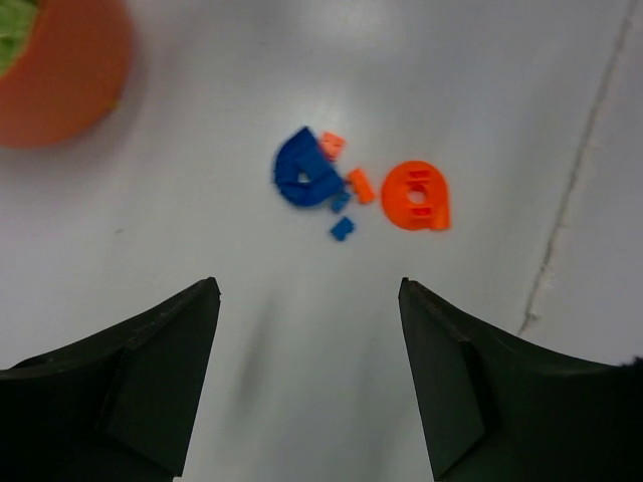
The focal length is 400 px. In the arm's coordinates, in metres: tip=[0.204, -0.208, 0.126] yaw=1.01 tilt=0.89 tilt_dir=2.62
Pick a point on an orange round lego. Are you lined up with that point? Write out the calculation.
Orange round lego: pixel (414, 196)
Where the gripper would land if lowered vertically: (324, 270)
Offset right in the picture ≈ 0.061 m
Offset up in the picture ≈ 0.049 m
Picture right, in the arm's axes = (cos(yaw), sin(yaw)) = (cos(1.01), sin(1.01)) = (0.532, 0.847)
Picture up, in the arm's axes = (-sin(yaw), cos(yaw)) = (-0.847, 0.532)
Move = offset right * picture right + offset up * picture up = 0.061 * (0.532, 0.847) + 0.049 * (-0.847, 0.532) = (-0.009, 0.078) m
Target = tip + move = (0.204, -0.208) + (-0.009, 0.078) = (0.195, -0.130) m
Length of the move = sqrt((-0.009)^2 + 0.078^2) = 0.079 m
Lined up (within 0.02 m)? 0.079 >= 0.02, so no
